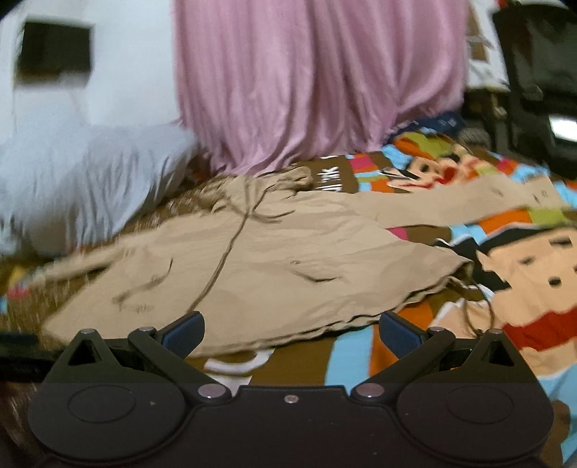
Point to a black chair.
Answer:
(534, 79)

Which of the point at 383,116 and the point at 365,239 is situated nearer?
the point at 365,239

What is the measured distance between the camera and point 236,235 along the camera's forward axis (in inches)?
21.38

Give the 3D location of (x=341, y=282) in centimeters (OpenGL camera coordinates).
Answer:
(5.8, -4.0, -31.2)

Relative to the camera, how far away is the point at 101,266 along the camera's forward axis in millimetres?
508

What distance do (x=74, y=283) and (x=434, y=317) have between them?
68.6cm

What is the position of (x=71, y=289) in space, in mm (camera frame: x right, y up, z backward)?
(-492, -93, -448)

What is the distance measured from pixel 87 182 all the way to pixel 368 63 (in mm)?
1393

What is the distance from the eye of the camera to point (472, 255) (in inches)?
11.17

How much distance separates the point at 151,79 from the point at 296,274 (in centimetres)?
169.4

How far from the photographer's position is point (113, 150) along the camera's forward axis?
0.816 metres

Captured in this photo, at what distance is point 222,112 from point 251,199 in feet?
2.777

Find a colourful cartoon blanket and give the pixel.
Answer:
(523, 281)

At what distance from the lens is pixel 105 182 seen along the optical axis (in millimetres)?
756

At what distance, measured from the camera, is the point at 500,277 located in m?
0.209

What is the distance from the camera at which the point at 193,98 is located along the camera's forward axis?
125.7cm

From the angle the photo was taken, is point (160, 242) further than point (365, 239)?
Yes

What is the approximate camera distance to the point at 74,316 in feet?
1.058
